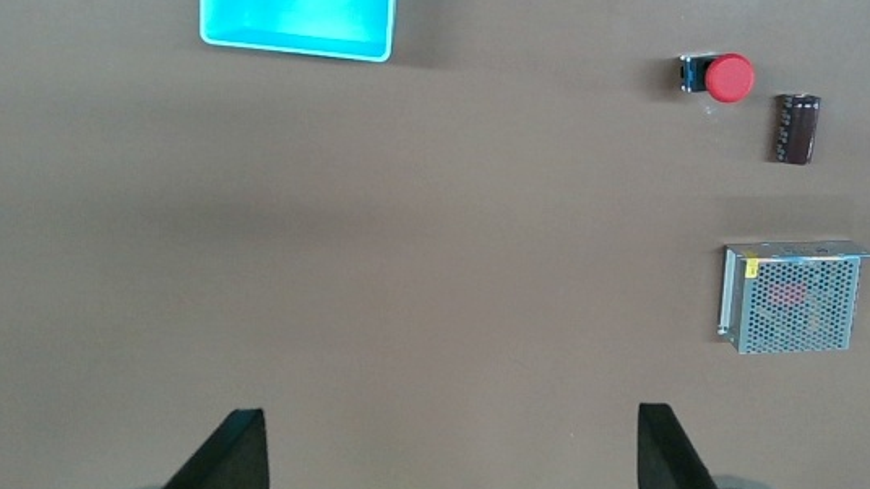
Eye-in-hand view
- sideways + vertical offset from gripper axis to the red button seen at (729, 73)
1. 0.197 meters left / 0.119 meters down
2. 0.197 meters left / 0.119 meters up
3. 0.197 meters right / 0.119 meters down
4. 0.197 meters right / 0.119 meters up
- 4
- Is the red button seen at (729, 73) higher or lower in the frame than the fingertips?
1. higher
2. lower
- 1
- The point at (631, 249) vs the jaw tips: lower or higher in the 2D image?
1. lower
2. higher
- 2
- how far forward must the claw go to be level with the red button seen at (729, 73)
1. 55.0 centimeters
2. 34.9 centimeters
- 2
